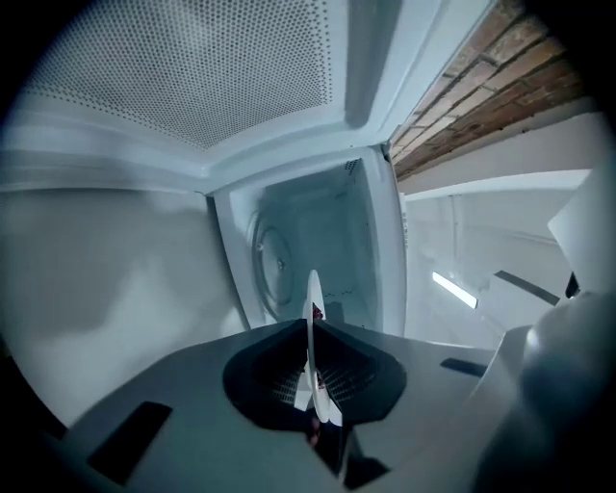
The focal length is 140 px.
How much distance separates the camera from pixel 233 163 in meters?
0.121

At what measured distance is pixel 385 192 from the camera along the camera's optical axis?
150mm

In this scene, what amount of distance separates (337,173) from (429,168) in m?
0.648

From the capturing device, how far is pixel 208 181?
5.41 inches

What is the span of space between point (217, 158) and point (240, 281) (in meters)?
0.157

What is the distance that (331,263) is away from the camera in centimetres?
42.5

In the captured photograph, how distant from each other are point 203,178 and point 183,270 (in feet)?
0.341

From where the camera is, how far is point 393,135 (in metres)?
0.111

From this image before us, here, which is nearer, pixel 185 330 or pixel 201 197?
pixel 185 330

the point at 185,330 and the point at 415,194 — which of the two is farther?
the point at 415,194

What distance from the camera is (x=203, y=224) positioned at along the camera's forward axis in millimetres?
174

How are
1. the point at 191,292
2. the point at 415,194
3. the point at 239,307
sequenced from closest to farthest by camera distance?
the point at 191,292, the point at 239,307, the point at 415,194

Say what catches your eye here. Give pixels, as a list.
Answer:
- plate (315, 291)

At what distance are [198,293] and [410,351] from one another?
0.206 meters

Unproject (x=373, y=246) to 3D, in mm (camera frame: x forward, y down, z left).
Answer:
(179, -1, -86)

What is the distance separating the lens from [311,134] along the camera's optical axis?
105 millimetres

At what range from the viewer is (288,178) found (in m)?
0.173

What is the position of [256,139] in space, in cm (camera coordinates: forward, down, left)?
(9.6, -8.6, 4.1)
